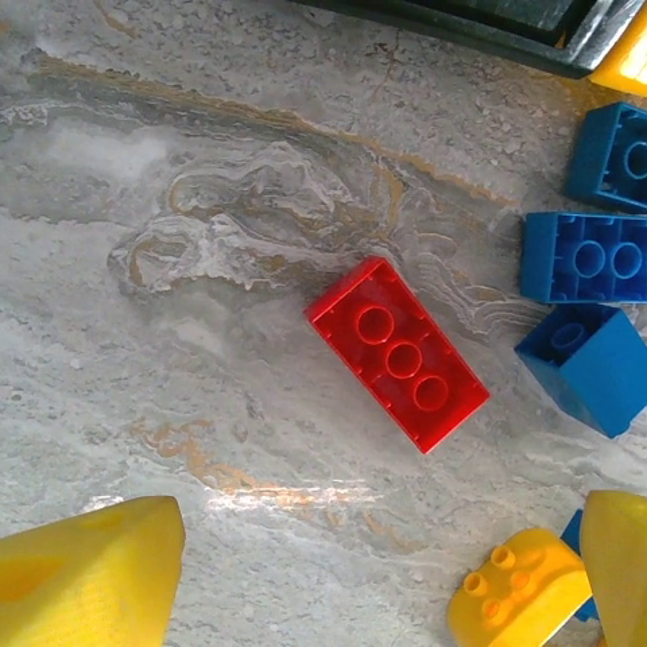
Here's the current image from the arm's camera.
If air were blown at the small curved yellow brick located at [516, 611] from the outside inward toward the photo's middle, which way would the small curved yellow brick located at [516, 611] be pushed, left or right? Left
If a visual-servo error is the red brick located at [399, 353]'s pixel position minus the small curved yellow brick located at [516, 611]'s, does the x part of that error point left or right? Left
